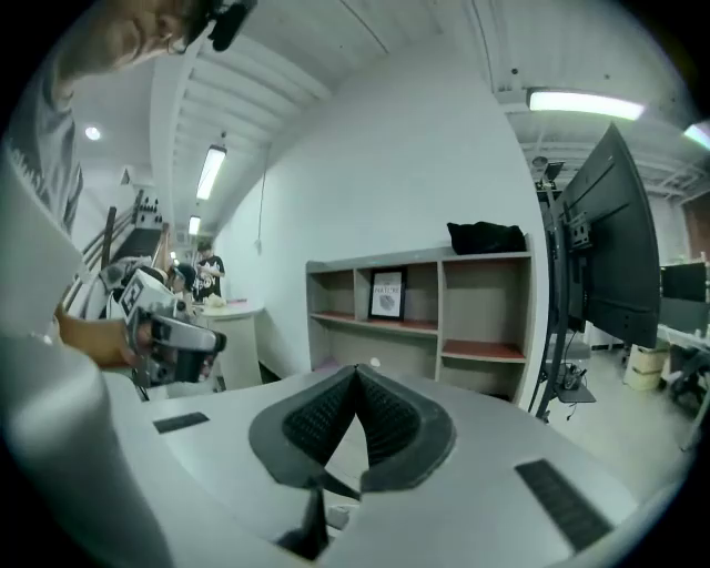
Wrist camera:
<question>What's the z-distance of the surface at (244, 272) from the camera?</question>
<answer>~179.6 centimetres</answer>
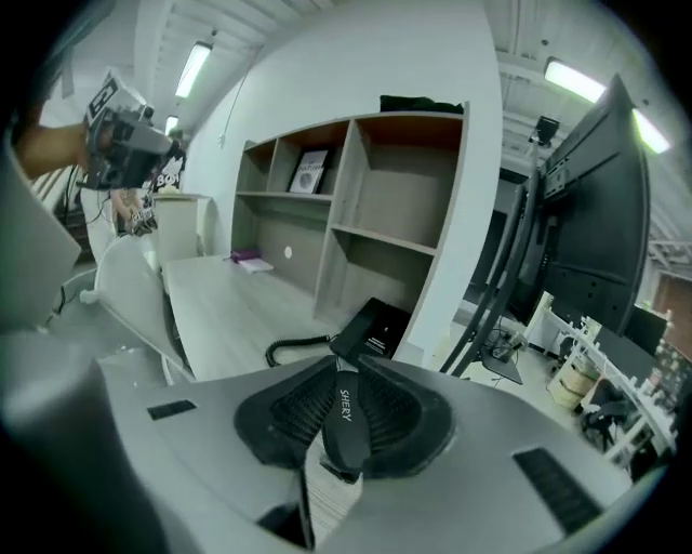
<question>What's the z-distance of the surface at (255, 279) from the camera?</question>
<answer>~62.0 centimetres</answer>
